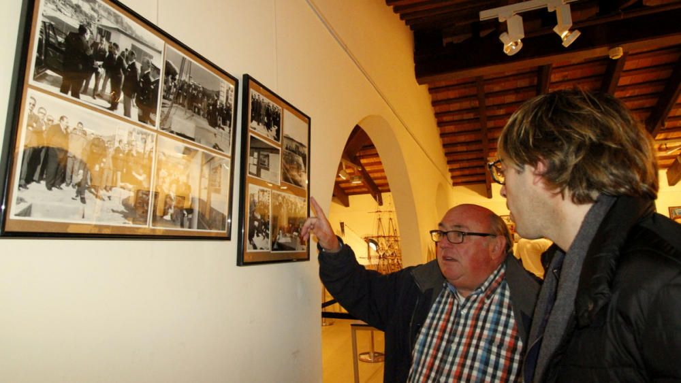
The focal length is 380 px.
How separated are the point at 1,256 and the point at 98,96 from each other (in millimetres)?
421

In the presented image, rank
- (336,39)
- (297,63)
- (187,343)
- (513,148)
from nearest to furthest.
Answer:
(513,148) < (187,343) < (297,63) < (336,39)

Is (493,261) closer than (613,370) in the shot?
No

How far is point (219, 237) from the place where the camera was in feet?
4.54

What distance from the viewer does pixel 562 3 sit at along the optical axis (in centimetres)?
382

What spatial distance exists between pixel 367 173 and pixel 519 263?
29.6 feet

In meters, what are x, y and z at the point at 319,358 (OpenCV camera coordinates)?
(-0.12, 0.94, 2.12)

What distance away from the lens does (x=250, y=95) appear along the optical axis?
5.27 ft

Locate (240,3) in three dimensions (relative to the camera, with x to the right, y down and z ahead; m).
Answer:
(-0.44, -0.82, 1.65)

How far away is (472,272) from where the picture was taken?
1.88 m

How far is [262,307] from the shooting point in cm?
163

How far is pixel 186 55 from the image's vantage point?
128 centimetres

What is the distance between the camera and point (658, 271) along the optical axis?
0.66 meters

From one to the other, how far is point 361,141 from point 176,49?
6.42 m

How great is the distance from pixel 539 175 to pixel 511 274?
102 centimetres

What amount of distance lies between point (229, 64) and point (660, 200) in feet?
40.1

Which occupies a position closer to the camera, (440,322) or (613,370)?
(613,370)

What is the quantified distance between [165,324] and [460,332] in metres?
1.22

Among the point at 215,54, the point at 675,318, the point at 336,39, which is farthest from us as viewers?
the point at 336,39

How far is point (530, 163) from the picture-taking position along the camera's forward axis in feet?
3.18

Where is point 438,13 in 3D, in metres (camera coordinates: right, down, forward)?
(1.41, -2.54, 5.41)

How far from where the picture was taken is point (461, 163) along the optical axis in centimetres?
956

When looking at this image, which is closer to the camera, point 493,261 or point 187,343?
point 187,343
